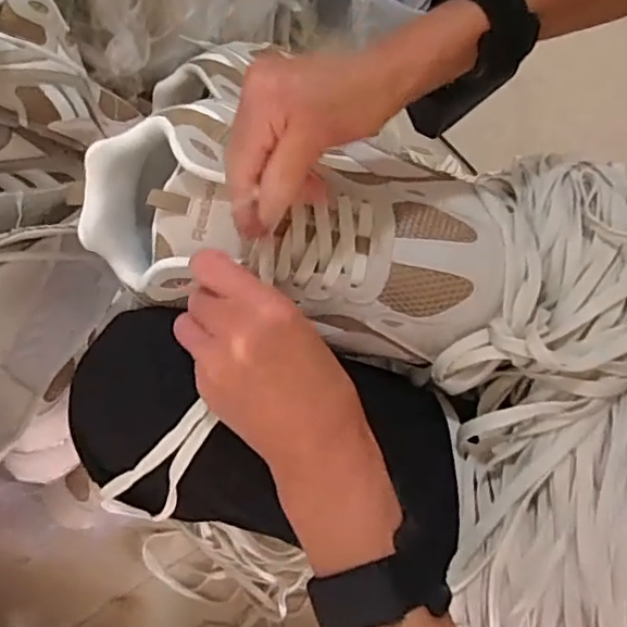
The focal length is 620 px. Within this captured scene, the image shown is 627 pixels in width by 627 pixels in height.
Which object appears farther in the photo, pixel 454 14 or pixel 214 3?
pixel 214 3

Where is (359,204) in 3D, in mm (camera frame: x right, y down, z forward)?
(26, -65, 360)

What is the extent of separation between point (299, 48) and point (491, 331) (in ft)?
1.685

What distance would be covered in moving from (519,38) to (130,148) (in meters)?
0.234

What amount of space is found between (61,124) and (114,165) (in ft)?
0.582

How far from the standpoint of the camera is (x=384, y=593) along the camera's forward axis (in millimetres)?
265

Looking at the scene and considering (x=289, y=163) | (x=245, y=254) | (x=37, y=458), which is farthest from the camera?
(x=37, y=458)

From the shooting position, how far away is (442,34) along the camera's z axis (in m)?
0.295

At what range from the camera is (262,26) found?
0.632 meters

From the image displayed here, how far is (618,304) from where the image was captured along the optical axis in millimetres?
347

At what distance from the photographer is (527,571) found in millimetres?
345

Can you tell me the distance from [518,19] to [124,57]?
1.408ft

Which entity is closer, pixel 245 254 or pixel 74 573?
pixel 245 254

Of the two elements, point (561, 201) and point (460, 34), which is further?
point (561, 201)

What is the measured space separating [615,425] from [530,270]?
0.091m

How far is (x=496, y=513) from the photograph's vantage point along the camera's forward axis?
353 mm

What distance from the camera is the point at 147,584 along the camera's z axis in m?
0.709

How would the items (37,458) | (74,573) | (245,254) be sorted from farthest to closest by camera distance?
1. (74,573)
2. (37,458)
3. (245,254)

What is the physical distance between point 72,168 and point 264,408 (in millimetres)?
370

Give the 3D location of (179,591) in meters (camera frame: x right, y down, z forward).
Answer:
(-0.145, 0.293, 0.706)

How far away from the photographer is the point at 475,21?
0.293 m

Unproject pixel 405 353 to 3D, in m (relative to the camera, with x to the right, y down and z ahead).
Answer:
(0.055, 0.022, 0.381)

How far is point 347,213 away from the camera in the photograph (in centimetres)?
35.7
